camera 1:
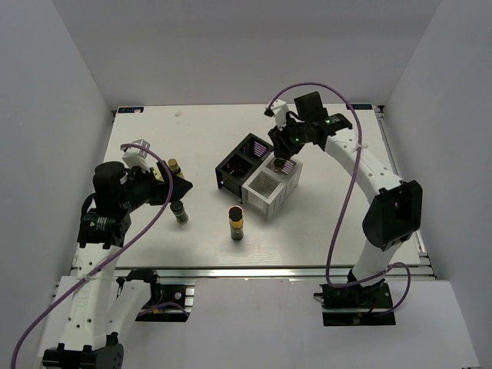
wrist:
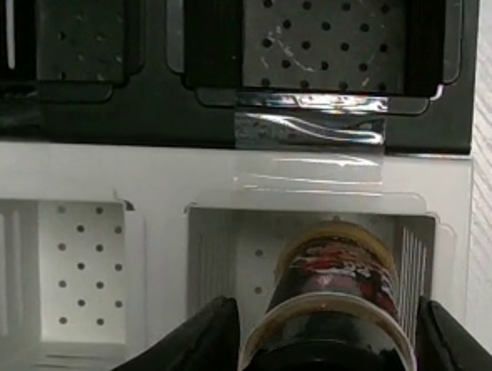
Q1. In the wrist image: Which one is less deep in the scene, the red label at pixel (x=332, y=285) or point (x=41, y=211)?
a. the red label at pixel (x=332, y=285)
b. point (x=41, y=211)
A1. a

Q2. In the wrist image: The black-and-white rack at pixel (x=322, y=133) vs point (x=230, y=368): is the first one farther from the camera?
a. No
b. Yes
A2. b

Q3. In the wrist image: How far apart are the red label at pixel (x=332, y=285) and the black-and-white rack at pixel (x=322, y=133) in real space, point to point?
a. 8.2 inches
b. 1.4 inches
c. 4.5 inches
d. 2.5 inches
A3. d

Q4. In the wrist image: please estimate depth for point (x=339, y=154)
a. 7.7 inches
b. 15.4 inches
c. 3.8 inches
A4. a

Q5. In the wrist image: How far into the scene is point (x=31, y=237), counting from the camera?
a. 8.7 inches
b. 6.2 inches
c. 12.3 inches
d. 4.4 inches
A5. c

